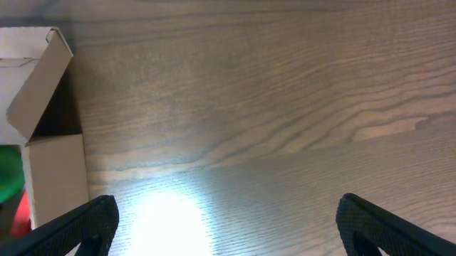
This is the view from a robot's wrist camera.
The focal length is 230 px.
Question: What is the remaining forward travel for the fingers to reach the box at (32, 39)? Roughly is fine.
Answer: About 0.22 m.

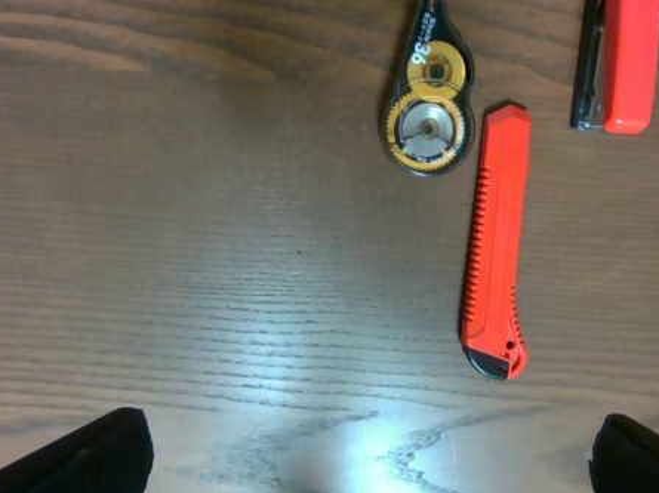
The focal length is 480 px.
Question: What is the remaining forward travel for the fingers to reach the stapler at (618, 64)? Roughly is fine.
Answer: About 0.17 m.

